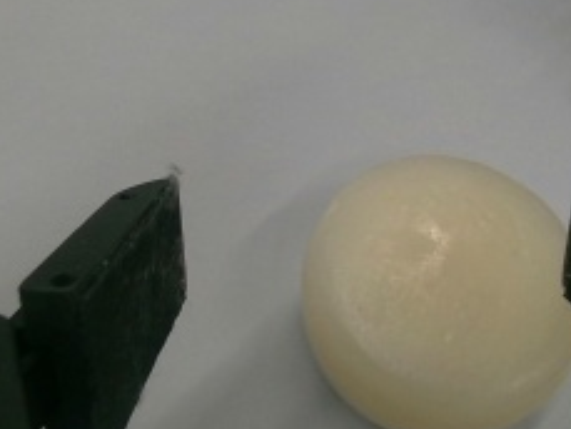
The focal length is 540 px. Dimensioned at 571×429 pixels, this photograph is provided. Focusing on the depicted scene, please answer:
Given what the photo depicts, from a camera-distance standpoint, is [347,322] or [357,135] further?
[357,135]

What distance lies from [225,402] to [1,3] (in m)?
0.183

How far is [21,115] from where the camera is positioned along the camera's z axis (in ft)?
0.615

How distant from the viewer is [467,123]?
0.610 ft

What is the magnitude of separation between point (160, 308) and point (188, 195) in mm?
83

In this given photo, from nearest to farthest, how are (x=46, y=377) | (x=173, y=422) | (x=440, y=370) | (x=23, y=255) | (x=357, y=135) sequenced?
(x=46, y=377), (x=440, y=370), (x=173, y=422), (x=23, y=255), (x=357, y=135)

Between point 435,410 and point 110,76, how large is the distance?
0.155 meters

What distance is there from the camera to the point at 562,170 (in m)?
0.175

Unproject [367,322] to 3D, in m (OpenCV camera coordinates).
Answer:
(0.018, 0.023, 0.118)

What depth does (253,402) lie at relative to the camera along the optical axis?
13.9 cm

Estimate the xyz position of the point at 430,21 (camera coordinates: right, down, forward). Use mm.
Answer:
(59, -79, 214)

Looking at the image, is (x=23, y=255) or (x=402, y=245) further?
(x=23, y=255)

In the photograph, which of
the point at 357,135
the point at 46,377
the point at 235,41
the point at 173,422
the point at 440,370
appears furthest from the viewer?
the point at 235,41

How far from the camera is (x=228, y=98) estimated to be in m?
0.192

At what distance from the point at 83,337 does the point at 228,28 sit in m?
0.167

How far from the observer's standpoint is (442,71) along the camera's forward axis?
199 millimetres

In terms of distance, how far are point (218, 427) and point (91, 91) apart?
124 millimetres

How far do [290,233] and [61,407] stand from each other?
0.099 meters

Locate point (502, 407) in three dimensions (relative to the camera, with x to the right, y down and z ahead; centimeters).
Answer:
(4.6, 4.1, 11.5)

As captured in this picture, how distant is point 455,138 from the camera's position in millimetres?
182

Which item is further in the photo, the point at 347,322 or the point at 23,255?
the point at 23,255

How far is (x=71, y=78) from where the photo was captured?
19.7 cm

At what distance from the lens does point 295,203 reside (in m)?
0.169
